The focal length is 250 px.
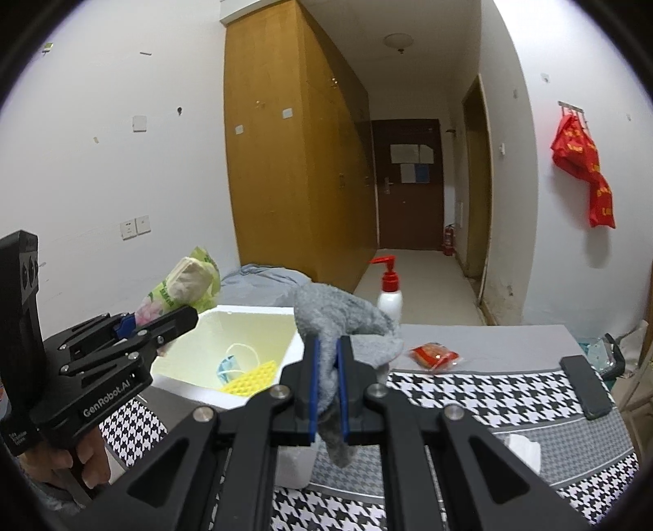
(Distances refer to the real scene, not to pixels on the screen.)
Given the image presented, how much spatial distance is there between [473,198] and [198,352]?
279.2 centimetres

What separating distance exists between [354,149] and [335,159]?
2.390 ft

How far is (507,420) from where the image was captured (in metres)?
0.25

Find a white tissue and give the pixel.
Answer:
(523,447)

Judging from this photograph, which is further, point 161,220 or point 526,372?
point 161,220

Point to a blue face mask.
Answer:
(229, 366)

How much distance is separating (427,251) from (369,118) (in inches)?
86.85

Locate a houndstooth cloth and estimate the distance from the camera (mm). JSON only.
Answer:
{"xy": [469, 392], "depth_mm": 325}

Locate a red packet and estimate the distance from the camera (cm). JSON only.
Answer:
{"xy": [435, 355], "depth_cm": 39.5}

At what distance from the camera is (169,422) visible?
7.96 inches

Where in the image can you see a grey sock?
(347, 323)

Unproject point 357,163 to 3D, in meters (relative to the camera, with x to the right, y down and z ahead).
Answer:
(0.324, -1.224, 2.474)

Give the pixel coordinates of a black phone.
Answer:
(586, 386)

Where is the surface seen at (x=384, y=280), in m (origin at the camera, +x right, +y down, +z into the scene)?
(0.087, 0.003, 0.376)

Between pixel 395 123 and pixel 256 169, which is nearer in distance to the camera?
pixel 256 169

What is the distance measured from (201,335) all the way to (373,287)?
2383mm

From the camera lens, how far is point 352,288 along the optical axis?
244.7 cm

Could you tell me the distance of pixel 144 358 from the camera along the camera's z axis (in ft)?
0.35

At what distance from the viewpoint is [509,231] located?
131.3 cm

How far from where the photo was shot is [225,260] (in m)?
1.58

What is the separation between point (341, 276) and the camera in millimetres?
2088

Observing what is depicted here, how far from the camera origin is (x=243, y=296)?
1350 mm
